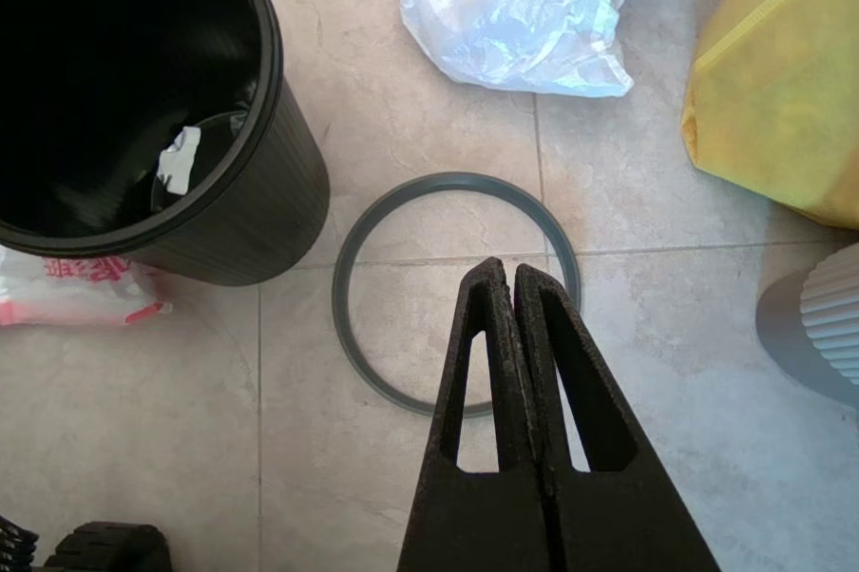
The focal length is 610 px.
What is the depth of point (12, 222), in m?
0.425
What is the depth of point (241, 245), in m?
0.502
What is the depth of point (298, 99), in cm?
66.7
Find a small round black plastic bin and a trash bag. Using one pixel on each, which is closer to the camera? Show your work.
Small round black plastic bin: at (66, 59), depth ≈ 51.0 cm
Trash bag: at (509, 21), depth ≈ 56.9 cm
Depths: 51.0 < 56.9
Answer: small round black plastic bin
